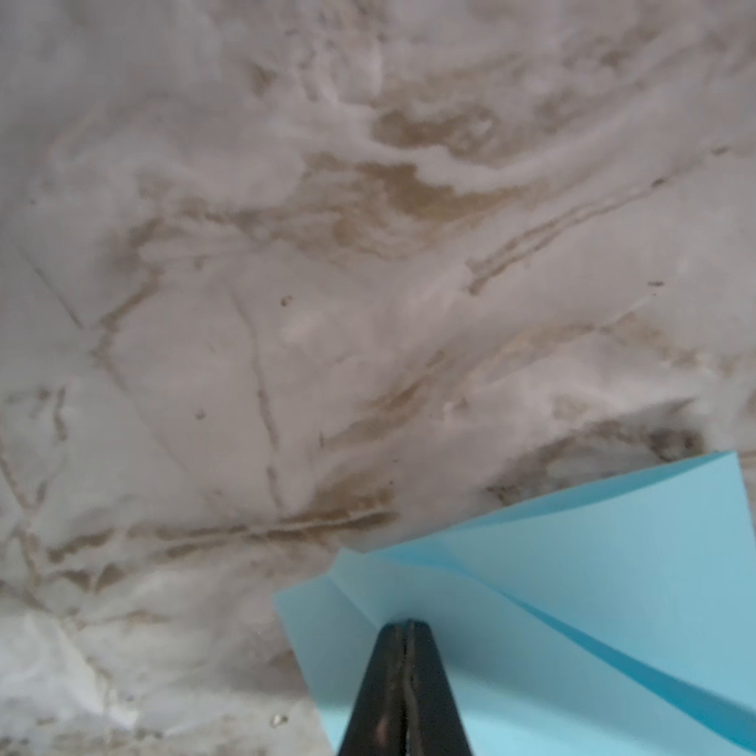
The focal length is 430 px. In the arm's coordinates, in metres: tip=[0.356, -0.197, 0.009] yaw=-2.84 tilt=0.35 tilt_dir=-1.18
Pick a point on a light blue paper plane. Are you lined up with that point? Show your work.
Light blue paper plane: pixel (596, 684)
Where the gripper would land: (402, 646)
Offset right in the image ≈ 0.043 m
Offset up in the image ≈ -0.007 m
Image right, in the arm's axes = (cos(yaw), sin(yaw)) = (cos(-2.84), sin(-2.84)) = (-0.955, -0.297)
Image up, in the arm's axes = (-sin(yaw), cos(yaw)) = (0.297, -0.955)
Move = offset right × image right + offset up × image up = 0.043 × (-0.955, -0.297) + (-0.007) × (0.297, -0.955) = (-0.043, -0.006) m
New position = tip + move = (0.356, -0.197) + (-0.043, -0.006) = (0.313, -0.203) m
Length of the move = √((-0.043)² + (-0.006)²) = 0.043 m
Lined up (within 0.02 m)? 0.043 ≥ 0.02, so no
